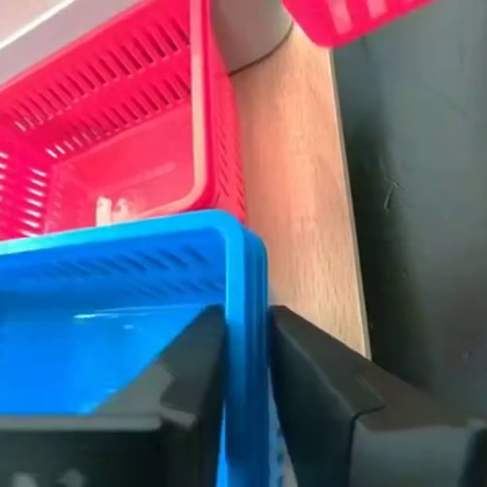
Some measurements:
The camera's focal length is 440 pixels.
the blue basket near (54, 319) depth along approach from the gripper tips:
3 in.
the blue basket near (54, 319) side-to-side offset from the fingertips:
Left 3 in.
